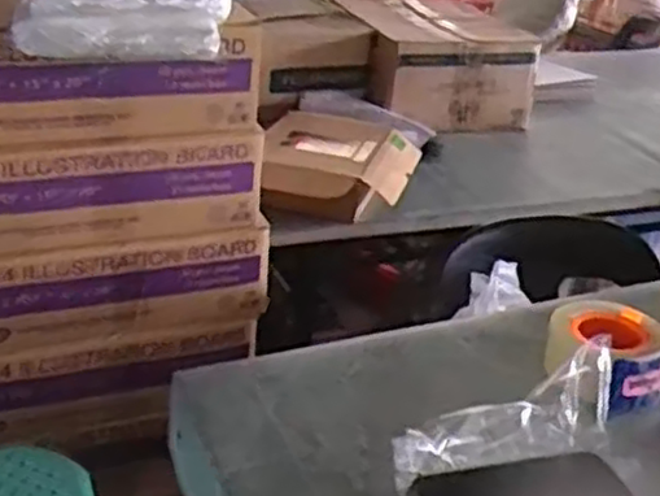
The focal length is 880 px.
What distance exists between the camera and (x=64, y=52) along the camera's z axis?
1.028 m

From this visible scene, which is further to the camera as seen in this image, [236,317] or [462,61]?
[462,61]

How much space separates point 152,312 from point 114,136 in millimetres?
275

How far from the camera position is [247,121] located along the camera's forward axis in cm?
120.4

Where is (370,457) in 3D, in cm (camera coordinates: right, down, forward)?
(3.4, 17.7, 76.4)

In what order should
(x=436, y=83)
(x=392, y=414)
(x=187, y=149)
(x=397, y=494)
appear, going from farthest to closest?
1. (x=436, y=83)
2. (x=187, y=149)
3. (x=392, y=414)
4. (x=397, y=494)

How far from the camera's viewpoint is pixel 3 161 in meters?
1.088

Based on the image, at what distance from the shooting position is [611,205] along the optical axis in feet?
5.731

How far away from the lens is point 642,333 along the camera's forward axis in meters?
0.877

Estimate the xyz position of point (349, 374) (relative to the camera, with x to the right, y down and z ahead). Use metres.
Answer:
(0.018, 0.121, 0.861)

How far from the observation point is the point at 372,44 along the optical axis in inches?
76.56

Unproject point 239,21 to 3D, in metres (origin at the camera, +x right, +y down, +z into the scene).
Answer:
(-0.119, -0.298, 1.145)

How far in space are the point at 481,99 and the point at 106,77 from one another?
1.033 meters

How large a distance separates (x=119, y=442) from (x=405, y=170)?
0.653 meters

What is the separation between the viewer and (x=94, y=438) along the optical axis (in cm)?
134.7

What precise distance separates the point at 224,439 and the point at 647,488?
1.154 ft

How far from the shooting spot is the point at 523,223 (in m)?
1.419

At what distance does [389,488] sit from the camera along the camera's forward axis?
725 millimetres

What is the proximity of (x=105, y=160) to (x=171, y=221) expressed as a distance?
12.9cm

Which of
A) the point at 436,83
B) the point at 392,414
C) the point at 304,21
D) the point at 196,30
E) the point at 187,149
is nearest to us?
the point at 392,414

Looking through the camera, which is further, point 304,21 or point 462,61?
point 304,21

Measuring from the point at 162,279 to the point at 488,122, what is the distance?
0.984 meters

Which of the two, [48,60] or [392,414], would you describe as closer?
[392,414]
